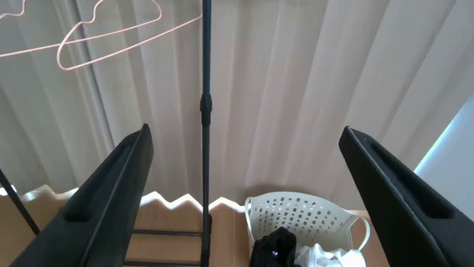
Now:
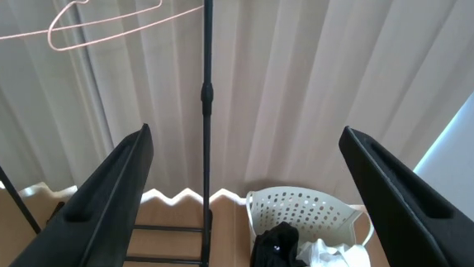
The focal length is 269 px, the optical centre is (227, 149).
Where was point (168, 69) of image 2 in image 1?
[168, 77]
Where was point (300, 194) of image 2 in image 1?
[298, 199]
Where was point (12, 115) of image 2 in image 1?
[15, 122]
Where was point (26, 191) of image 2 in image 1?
[27, 196]
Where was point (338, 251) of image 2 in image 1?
[334, 256]
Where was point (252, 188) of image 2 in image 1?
[251, 194]
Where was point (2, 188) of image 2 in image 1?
[3, 194]
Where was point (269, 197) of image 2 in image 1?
[268, 202]
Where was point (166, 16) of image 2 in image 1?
[165, 29]
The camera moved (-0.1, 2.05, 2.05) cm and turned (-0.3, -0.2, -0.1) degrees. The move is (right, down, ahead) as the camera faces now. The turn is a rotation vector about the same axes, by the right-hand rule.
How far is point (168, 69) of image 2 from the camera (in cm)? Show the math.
Match in image 1: (168, 77)
Lens distortion: small
Without the rotation = (168, 77) rotated by (0.3, 0.2, 0.1) degrees = (169, 75)
Parallax in y = 75 - 69 = 6 px, too small to triangulate
Depth: about 97.0 cm
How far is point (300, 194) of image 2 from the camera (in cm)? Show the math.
Match in image 1: (298, 199)
Lens distortion: small
Without the rotation = (298, 199) rotated by (0.3, 0.2, 0.1) degrees = (299, 198)
Parallax in y = 198 - 194 = 4 px, too small to triangulate
Depth: about 118.3 cm
